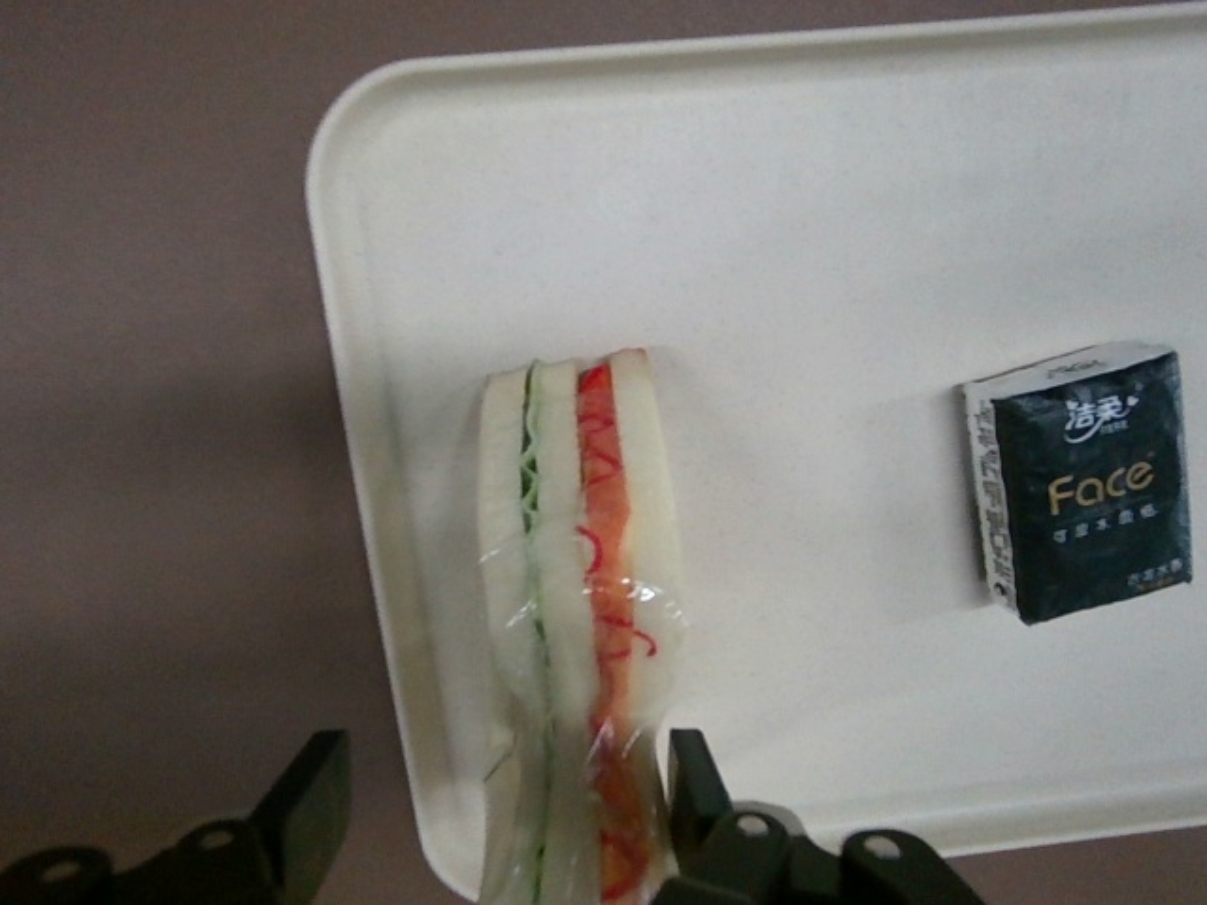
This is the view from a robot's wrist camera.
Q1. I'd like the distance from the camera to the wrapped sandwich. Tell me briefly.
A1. Around 6.4 inches.

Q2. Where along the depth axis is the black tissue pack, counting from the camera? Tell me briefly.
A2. About 8.0 inches from the camera.

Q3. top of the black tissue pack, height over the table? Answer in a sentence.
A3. Its top is 1.3 inches up.

